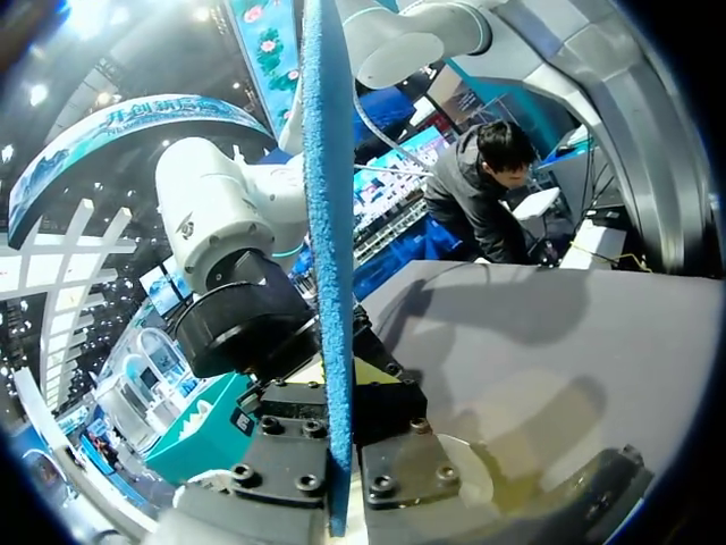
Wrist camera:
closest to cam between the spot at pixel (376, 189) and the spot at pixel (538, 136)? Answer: the spot at pixel (538, 136)
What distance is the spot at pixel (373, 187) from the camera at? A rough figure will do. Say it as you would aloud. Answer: eight feet
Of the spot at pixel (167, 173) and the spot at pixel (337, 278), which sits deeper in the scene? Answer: the spot at pixel (167, 173)
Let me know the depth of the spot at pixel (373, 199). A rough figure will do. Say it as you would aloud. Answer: eight feet
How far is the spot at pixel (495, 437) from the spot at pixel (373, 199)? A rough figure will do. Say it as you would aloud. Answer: eight feet
